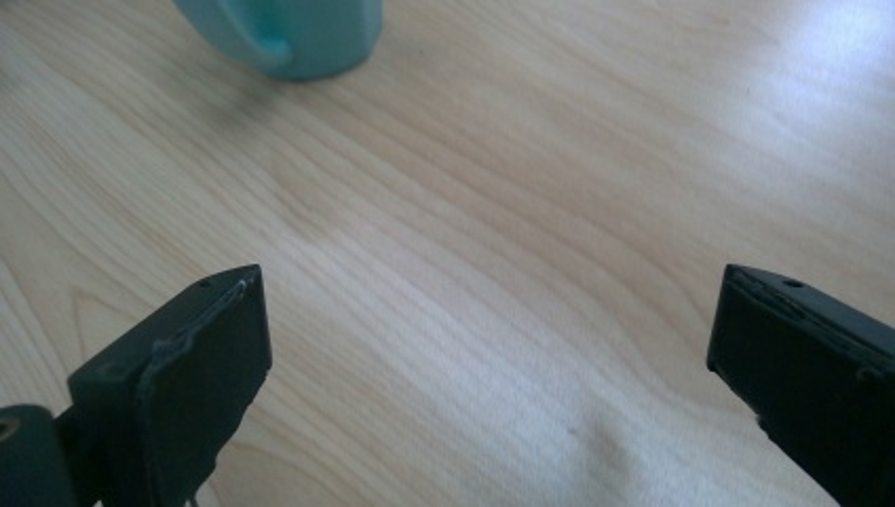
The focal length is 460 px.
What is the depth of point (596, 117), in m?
0.20
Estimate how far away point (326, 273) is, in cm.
16.0
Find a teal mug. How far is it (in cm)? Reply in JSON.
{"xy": [302, 39], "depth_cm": 19.4}
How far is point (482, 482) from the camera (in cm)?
12.5
